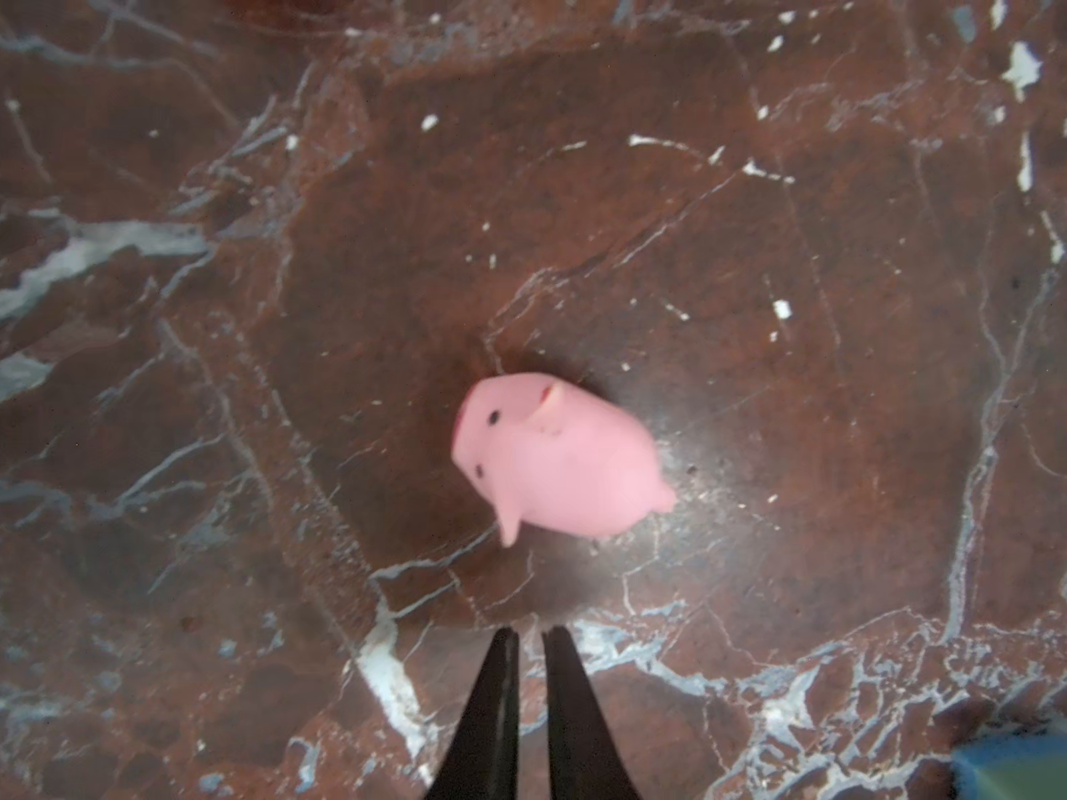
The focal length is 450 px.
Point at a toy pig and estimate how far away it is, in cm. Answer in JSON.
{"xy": [554, 454], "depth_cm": 9.1}
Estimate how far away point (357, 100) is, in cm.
10.1
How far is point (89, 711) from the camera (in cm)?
11.5
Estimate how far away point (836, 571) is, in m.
0.132
